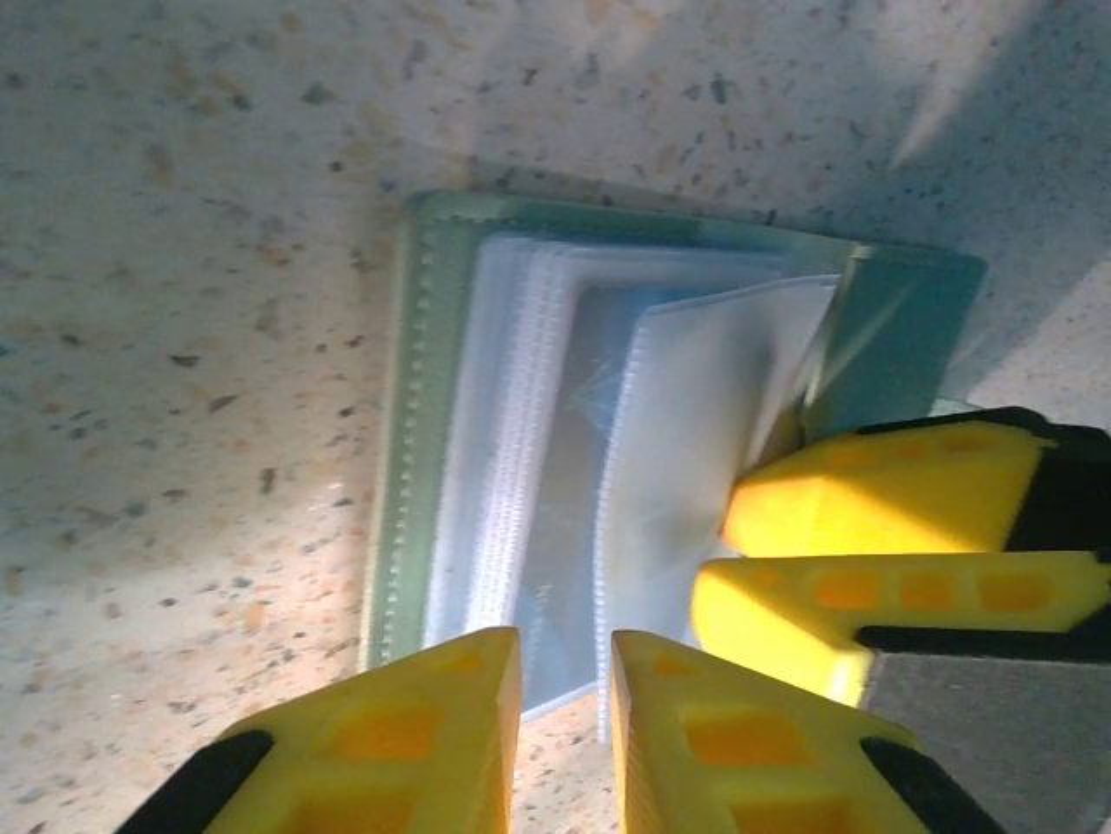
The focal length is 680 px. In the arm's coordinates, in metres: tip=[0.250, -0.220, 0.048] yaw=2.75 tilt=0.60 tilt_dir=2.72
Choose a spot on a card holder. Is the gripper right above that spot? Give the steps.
Card holder: at (403, 435)
Where the gripper would land: (455, 536)
Gap right in the picture ~ -0.006 m
Gap up in the picture ~ 0.020 m
Picture right, in the arm's axes = (cos(yaw), sin(yaw)) = (cos(2.75), sin(2.75)) = (-0.924, 0.382)
Picture up, in the arm's axes = (-sin(yaw), cos(yaw)) = (-0.382, -0.924)
Move = gap right * picture right + gap up * picture up = -0.006 * (-0.924, 0.382) + 0.020 * (-0.382, -0.924) = (-0.002, -0.021) m
Goal = tip + move = (0.250, -0.220) + (-0.002, -0.021) = (0.248, -0.241) m
Length of the move = sqrt((-0.002)**2 + (-0.021)**2) = 0.021 m
Lined up (within 0.02 m)? 0.021 >= 0.02, so no
